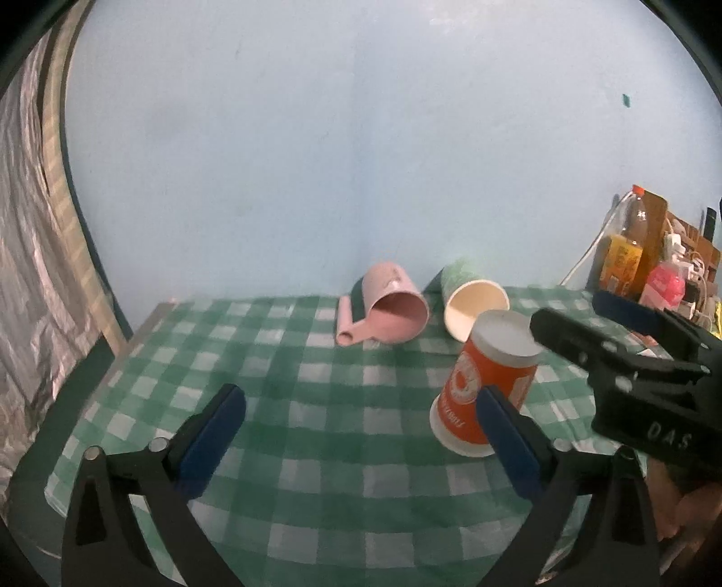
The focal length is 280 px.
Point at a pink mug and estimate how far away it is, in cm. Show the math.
Position in the image: (397, 312)
Endpoints: (380, 262), (383, 342)
Size in pixels = √((383 − 380)² + (342 − 262)²) = 80 px
Physical size ≈ 10.8 cm
Distance = focal length × physical size / size in pixels = 280 × 10.8 / 80 = 37.8 cm
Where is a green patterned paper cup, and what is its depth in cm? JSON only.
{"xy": [467, 284], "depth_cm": 30.9}
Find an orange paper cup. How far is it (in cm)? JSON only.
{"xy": [500, 353], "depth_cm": 16.3}
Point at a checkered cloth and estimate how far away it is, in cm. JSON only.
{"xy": [334, 484], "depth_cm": 18.3}
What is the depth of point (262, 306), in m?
0.40
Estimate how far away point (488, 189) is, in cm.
37.0
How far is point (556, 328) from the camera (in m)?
0.11
